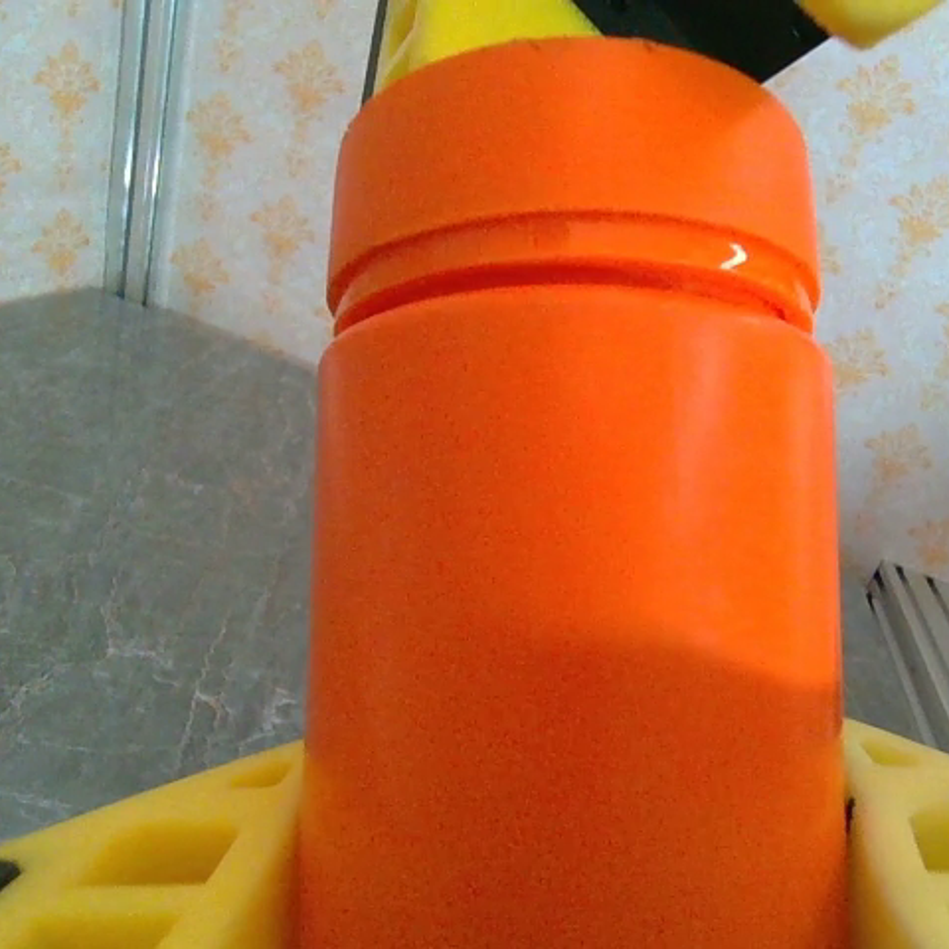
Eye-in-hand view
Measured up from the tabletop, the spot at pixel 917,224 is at 26.9 cm.
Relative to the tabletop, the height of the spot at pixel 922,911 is 22.0 cm.
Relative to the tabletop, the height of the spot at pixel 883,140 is 31.5 cm.
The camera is 26.0 cm above the tabletop.
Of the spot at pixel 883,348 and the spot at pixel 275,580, the spot at pixel 883,348 is higher.
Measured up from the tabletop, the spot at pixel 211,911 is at 20.3 cm.
